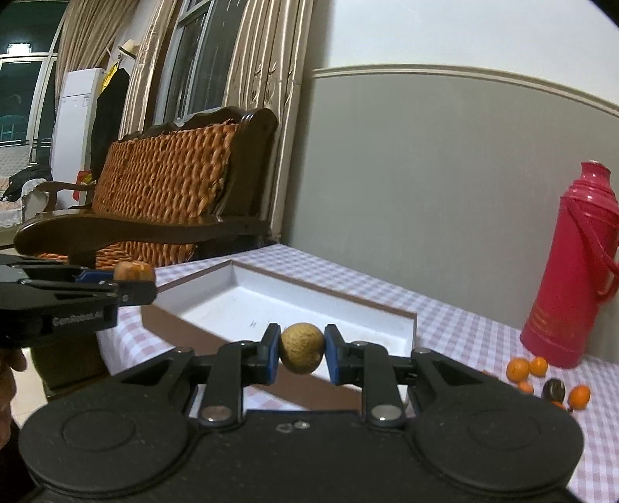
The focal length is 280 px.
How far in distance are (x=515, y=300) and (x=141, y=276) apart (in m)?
0.674

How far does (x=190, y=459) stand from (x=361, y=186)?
0.740 meters

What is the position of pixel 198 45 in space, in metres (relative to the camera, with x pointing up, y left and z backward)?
(1.297, 0.628, -1.285)

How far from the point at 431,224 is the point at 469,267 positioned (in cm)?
13.4

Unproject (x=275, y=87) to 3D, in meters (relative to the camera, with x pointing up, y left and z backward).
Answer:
(0.537, 0.085, -0.771)

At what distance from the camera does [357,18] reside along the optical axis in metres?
0.648

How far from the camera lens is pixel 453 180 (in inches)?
22.46

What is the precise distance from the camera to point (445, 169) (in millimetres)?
577

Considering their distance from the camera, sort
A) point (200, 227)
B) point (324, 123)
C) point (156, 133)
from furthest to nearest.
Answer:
1. point (156, 133)
2. point (324, 123)
3. point (200, 227)

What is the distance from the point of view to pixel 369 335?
40.8 centimetres

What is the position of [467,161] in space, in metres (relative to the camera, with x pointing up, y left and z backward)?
(0.224, -0.367, -0.541)

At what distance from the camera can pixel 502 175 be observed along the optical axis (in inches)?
19.44

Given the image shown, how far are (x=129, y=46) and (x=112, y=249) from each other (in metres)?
1.852

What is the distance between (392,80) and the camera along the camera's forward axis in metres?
0.611

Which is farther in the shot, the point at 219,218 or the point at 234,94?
the point at 234,94

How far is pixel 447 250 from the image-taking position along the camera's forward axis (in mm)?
603

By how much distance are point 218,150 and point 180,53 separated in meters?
1.589

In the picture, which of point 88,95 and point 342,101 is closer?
point 342,101

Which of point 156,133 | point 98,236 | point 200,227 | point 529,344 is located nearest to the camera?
point 529,344

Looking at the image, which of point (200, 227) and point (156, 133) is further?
point (156, 133)

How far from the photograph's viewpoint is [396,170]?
25.75 inches

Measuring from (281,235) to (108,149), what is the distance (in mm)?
1627

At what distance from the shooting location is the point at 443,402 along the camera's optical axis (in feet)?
0.187
